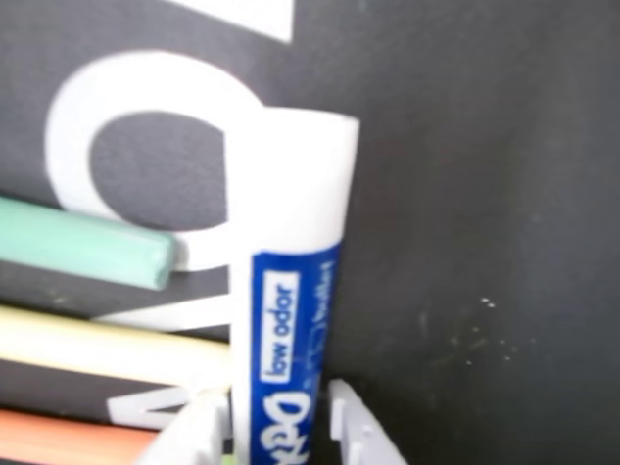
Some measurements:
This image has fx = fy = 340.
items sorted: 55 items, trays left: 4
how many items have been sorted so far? 55 items have been sorted so far.
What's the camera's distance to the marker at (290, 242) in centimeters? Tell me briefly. 4.7 cm from the camera.
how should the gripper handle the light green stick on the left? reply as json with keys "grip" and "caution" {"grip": "close gently across its narrow sides", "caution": "it looks like chalk, so squeezing hard could snap it"}
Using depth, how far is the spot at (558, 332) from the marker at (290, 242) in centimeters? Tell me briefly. Best guess: 7.8 cm.
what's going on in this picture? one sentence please a gripper is reaching toward a marker lying on a dark surface with big white lettering, with a few pastel-coloured sticks off to the left.
